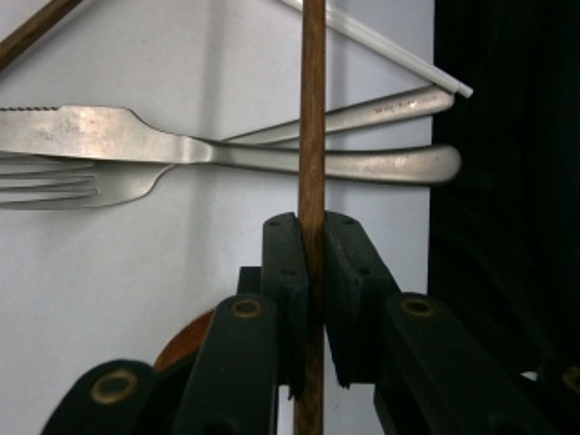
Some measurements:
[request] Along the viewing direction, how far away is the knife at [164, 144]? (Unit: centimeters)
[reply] 15.0 centimeters.
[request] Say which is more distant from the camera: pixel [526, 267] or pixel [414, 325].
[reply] Pixel [526, 267].
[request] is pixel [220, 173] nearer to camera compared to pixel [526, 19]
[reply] Yes.
